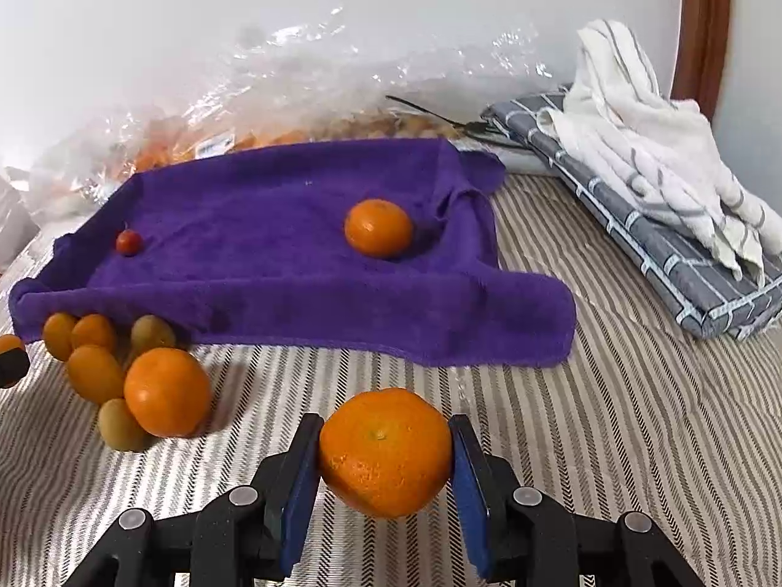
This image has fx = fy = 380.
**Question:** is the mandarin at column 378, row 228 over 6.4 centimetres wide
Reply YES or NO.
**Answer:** NO

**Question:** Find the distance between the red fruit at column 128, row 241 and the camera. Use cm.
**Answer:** Depth: 25.9 centimetres.

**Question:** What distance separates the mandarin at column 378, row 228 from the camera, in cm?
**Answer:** Approximately 21.5 centimetres.

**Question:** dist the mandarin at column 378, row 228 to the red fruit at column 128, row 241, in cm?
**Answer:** About 21.7 centimetres.

